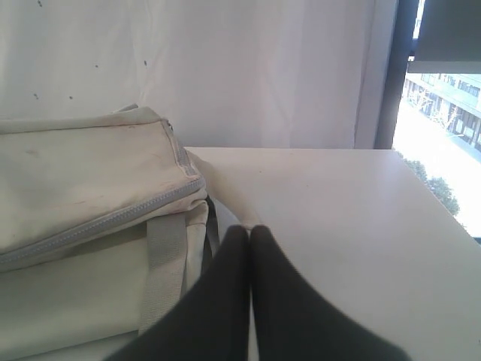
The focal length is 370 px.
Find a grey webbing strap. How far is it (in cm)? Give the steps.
Position in the image: (166, 229)
Endpoints: (149, 272), (183, 275)
Size in pixels = √((183 - 149)² + (275 - 272)²) = 34 px
Real size ≈ 3.3 cm
Distance = focal length × real size / size in pixels = 370 × 3.3 / 34 = 35.9 cm
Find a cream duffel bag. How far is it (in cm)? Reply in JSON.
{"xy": [104, 206], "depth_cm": 38.2}
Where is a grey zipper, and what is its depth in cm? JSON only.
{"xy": [124, 216], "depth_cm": 37.3}
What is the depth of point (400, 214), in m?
0.547
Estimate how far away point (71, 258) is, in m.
0.375
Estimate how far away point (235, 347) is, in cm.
6.1
